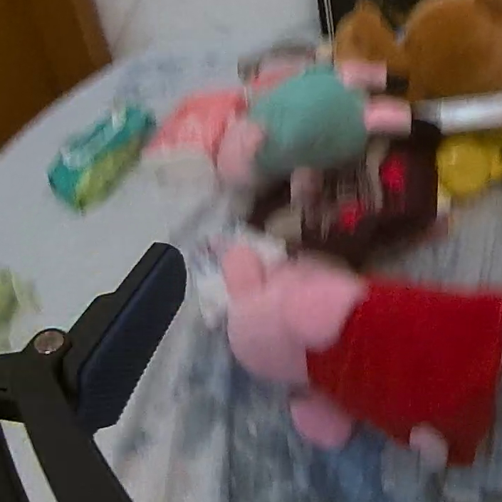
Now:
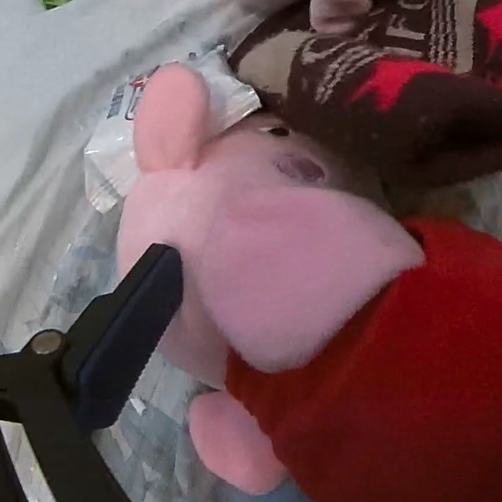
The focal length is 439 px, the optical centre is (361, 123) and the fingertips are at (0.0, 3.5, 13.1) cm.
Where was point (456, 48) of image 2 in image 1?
[373, 194]
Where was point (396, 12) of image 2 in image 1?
[339, 183]
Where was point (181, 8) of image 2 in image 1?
[195, 199]
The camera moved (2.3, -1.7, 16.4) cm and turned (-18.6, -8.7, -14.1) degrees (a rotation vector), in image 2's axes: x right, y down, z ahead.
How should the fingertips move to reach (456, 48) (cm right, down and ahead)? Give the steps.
Same point in image 1: (373, 194)
Lens distortion: too large to triangulate
Depth ≈ 15.9 cm
Right of the camera = (x − centre x) × depth / focal length = (456 − 361) × 15.9 / 439 = 3.4 cm
Down from the camera = (y − centre y) × depth / focal length = (48 − 123) × 15.9 / 439 = -2.7 cm
Offset = (right, down, depth) − fingertips = (3.4, -2.7, 15.9) − (0.0, 3.5, 13.1) = (3.4, -6.2, 2.8) cm
Between the fingers? no
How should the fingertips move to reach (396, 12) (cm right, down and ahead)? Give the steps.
Same point in image 1: (339, 183)
Lens distortion: too large to triangulate
Depth ≈ 18.3 cm
Right of the camera = (x − centre x) × depth / focal length = (396 − 361) × 18.3 / 439 = 1.5 cm
Down from the camera = (y − centre y) × depth / focal length = (12 − 123) × 18.3 / 439 = -4.6 cm
Offset = (right, down, depth) − fingertips = (1.5, -4.6, 18.3) − (0.0, 3.5, 13.1) = (1.5, -8.1, 5.2) cm
Between the fingers? no
